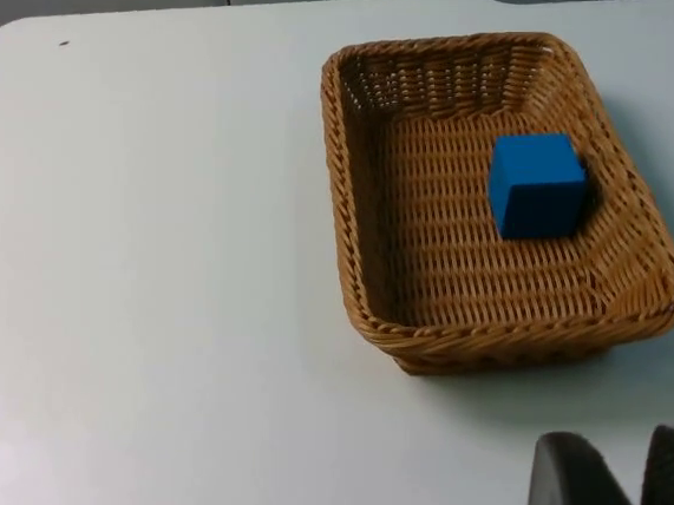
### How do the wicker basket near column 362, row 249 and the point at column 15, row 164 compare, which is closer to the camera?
the wicker basket near column 362, row 249

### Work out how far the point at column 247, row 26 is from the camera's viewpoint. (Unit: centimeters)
73.4 centimeters

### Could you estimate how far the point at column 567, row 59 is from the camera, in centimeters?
56.3 centimeters

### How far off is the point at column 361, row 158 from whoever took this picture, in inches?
22.1 inches

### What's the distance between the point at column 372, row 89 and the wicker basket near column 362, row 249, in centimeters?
19.5 centimeters

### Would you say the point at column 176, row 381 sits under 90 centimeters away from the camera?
yes

